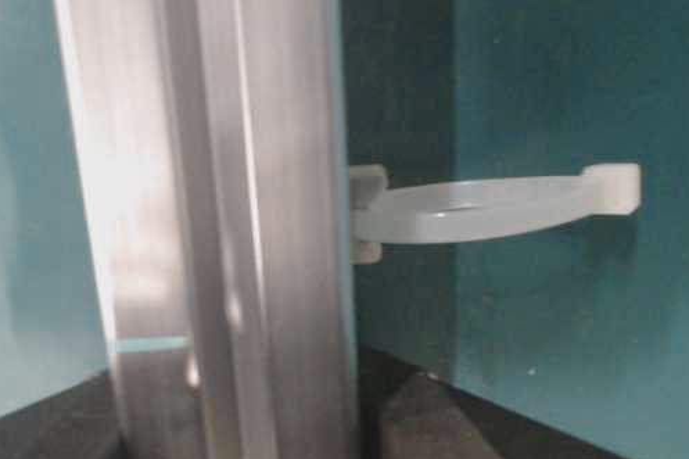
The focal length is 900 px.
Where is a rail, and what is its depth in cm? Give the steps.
Location: (218, 255)
Opposite edges: (100, 306), (351, 292)
Span in pixels = √((351 - 100)² + (306 - 292)²) = 251 px
Actual span ≈ 3.1 cm
Depth = focal length × actual span / span in pixels = 900 × 3.1 / 251 = 11.1 cm
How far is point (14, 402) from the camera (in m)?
0.17
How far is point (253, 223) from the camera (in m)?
0.11
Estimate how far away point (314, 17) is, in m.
0.10
